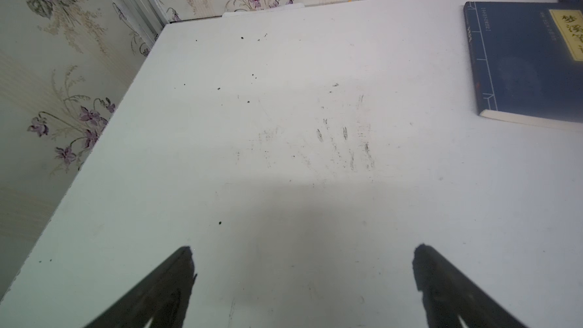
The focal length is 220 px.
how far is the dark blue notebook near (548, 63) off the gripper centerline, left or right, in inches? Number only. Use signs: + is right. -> 9.4
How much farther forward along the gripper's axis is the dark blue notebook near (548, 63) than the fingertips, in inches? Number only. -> 6.4
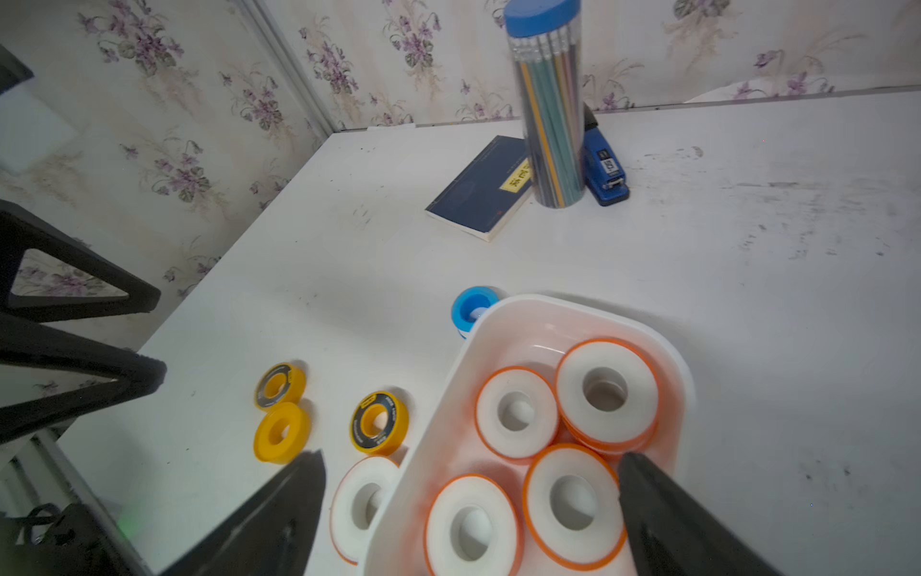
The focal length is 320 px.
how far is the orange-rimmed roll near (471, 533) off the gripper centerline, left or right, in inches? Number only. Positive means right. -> 0.2
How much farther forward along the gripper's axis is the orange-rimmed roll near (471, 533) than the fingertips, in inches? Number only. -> 3.2
